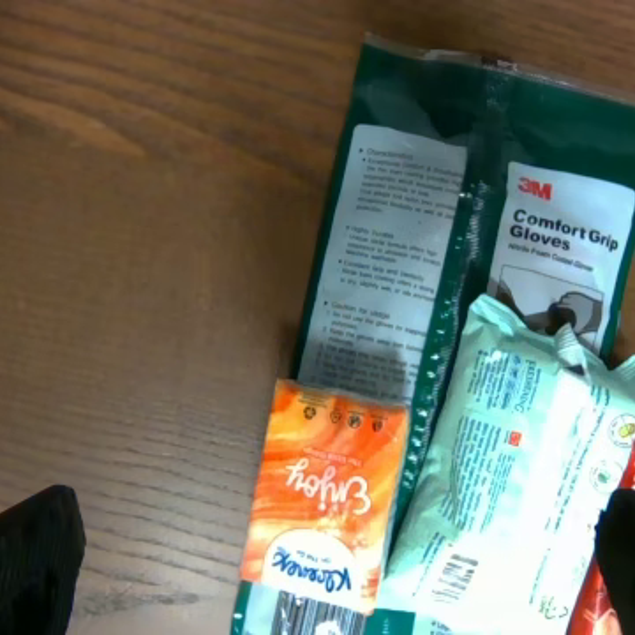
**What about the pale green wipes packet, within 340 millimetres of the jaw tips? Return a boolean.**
True

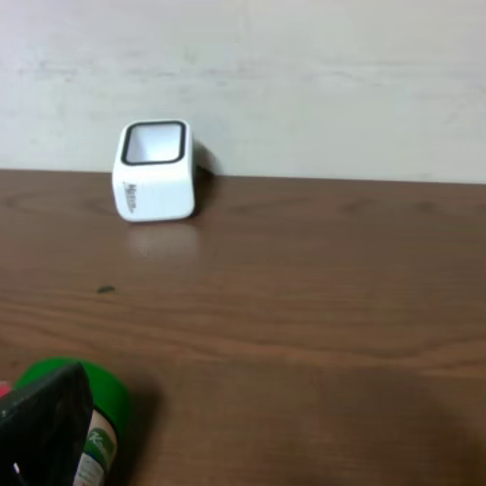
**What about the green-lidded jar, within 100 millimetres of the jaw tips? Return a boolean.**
False

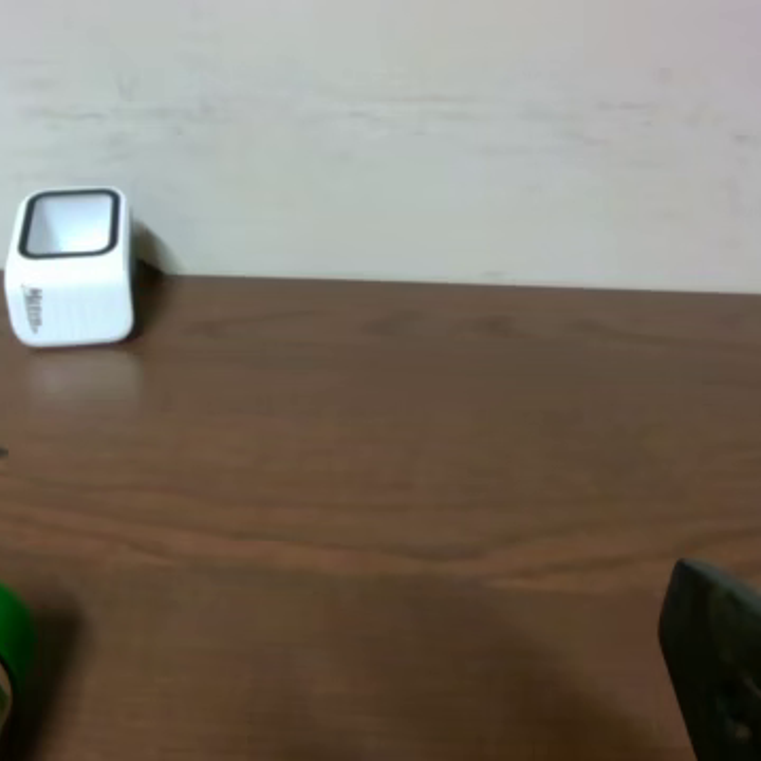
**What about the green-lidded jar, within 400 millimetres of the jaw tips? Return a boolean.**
True

